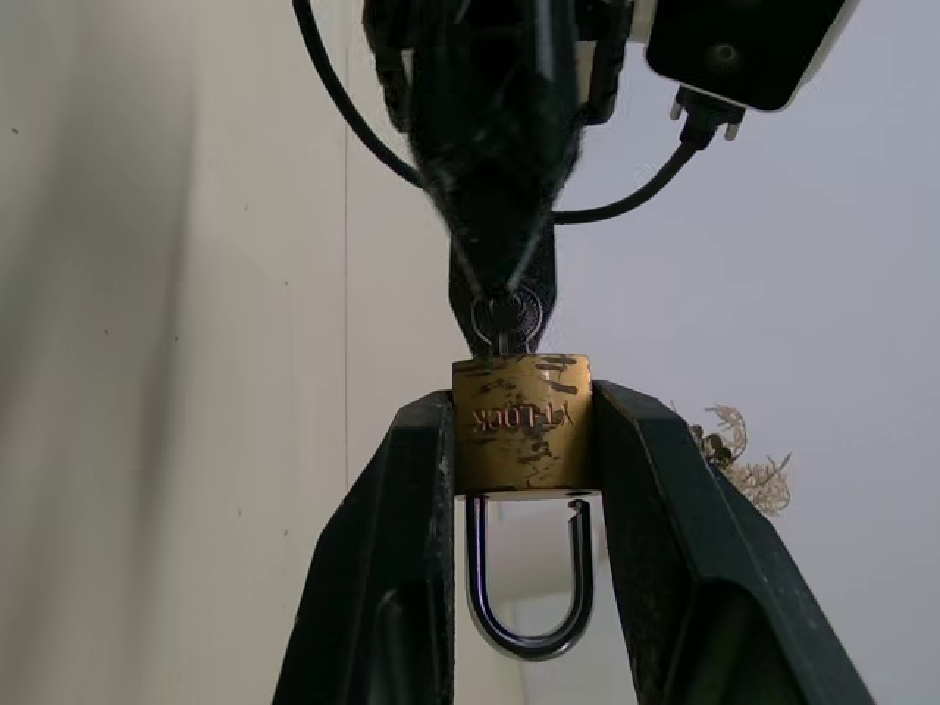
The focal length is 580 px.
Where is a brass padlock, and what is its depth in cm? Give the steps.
Location: (523, 404)
Edge pixels: (523, 356), (527, 498)
Apparent span = √((527 - 523)² + (498 - 356)²) = 142 px
True span ≈ 2.3 cm
Distance from the camera = focal length × true span / apparent span = 580 × 2.3 / 142 = 9.4 cm
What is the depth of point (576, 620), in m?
0.110
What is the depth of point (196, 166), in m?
0.278
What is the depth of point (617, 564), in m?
0.083
